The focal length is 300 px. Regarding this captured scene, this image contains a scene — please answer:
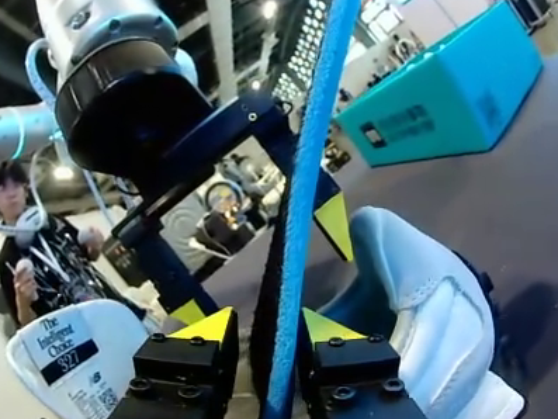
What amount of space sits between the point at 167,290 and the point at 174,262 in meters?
0.018

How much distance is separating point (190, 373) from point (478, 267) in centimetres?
21.6

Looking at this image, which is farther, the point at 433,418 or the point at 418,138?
the point at 418,138

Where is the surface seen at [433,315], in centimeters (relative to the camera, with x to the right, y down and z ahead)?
(5.4, 3.7, 8.9)

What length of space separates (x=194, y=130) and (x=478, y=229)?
245 millimetres

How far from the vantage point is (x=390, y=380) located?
0.222 ft

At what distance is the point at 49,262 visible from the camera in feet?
2.840

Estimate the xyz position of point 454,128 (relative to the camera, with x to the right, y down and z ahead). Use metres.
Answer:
(0.239, -0.107, 0.340)

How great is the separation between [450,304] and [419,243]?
0.027 meters

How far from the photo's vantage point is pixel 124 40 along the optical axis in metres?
0.106

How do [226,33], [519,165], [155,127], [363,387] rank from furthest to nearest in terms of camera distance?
[226,33]
[519,165]
[155,127]
[363,387]

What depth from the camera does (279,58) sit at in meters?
6.669

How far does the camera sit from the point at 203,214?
3.003 meters

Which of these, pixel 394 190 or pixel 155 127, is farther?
pixel 394 190

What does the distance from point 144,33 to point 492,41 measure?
44.9 centimetres

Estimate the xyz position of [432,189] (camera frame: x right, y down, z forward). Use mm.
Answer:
(203, -26, 354)

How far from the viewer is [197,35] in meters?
5.654

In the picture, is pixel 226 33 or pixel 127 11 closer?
pixel 127 11

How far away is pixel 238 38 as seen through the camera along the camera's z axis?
6.301 meters

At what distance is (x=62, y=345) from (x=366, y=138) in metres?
0.591

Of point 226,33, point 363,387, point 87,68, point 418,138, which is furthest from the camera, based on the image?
point 226,33

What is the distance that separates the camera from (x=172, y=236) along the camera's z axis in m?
2.892

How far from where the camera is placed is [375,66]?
5.830m
